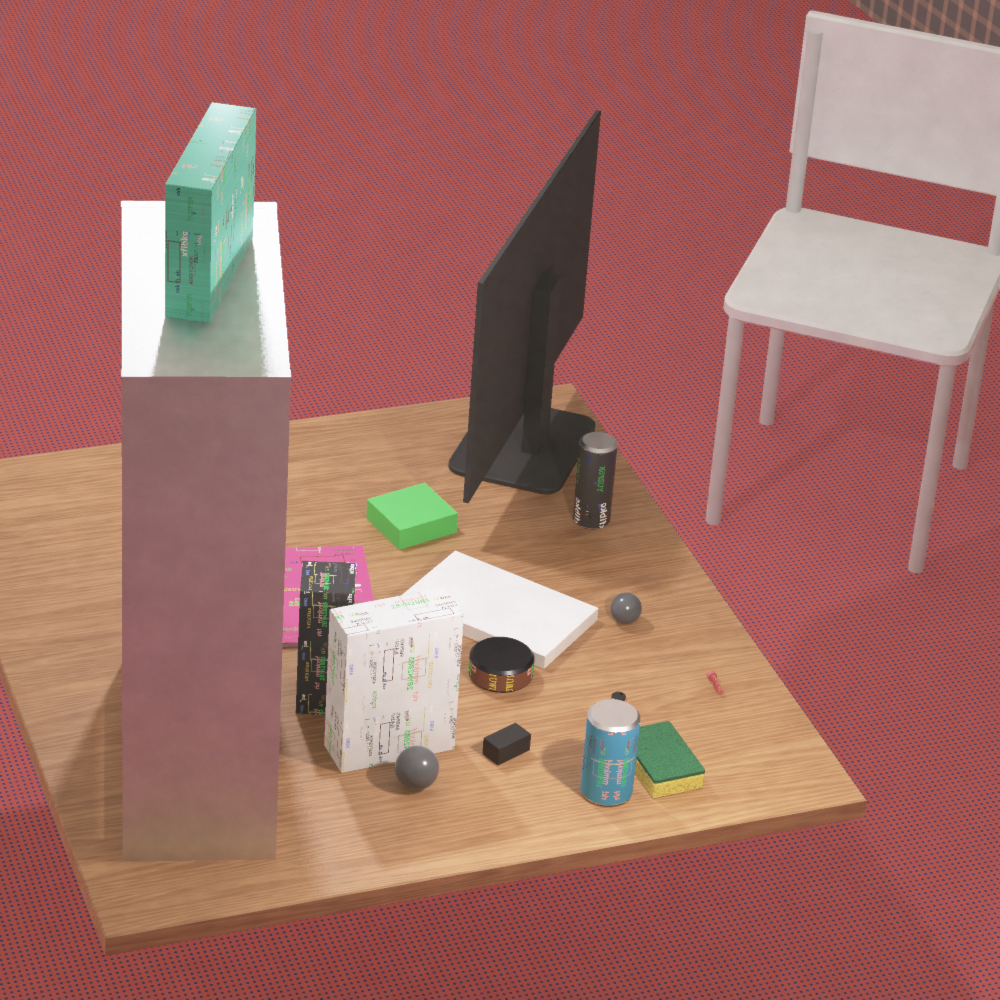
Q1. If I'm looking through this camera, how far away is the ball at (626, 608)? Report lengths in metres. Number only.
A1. 4.31

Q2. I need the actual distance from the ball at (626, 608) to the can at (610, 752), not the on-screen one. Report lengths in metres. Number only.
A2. 0.39

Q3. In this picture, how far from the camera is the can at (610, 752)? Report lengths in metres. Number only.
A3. 3.96

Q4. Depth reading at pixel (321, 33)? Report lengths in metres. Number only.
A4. 7.55

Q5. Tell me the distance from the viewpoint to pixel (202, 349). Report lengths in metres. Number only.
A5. 3.55

